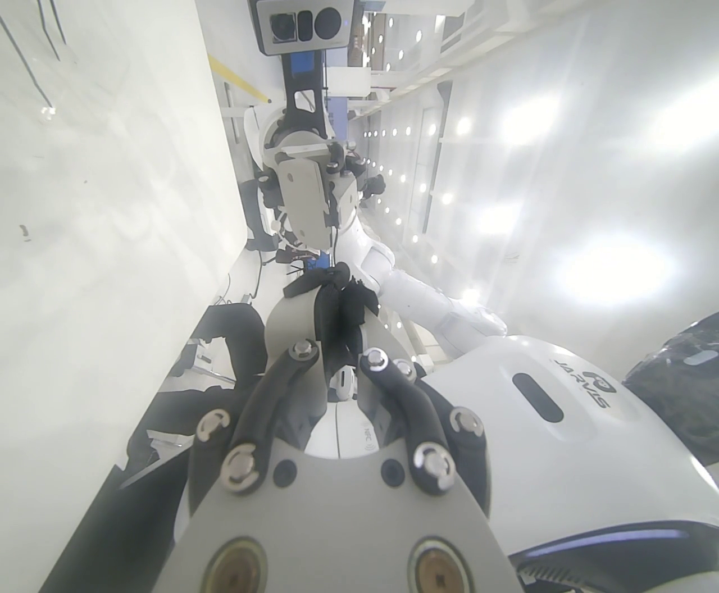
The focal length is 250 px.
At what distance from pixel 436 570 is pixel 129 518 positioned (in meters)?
0.696

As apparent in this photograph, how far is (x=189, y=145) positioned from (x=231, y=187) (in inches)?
7.13

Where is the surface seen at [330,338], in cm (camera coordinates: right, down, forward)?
(-0.8, 2.2, 12.3)

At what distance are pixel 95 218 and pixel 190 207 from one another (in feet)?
0.610

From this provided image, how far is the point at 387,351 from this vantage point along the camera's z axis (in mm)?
102

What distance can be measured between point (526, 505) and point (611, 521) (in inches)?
2.67

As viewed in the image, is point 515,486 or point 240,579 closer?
point 240,579

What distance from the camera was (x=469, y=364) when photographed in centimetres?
41.2

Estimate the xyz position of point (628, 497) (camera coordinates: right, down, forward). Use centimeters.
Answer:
(27.3, 19.6, 24.1)

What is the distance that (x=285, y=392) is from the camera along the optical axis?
7.7 cm

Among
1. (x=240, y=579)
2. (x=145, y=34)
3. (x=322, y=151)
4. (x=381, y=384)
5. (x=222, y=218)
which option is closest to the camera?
(x=240, y=579)

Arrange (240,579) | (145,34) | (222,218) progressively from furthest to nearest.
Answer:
(222,218) → (145,34) → (240,579)

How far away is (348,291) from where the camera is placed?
0.138 meters

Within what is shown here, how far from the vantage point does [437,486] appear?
54 mm

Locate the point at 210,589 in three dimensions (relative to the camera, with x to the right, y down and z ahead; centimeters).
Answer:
(-2.3, 5.1, 4.3)

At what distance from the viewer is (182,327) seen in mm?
378

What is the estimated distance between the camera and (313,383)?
0.088 metres

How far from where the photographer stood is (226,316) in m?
1.121

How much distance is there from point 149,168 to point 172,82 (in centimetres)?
17.3

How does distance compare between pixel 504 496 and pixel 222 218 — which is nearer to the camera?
pixel 504 496

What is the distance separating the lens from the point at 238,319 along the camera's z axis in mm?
1118

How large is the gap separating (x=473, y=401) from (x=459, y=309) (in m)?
0.219
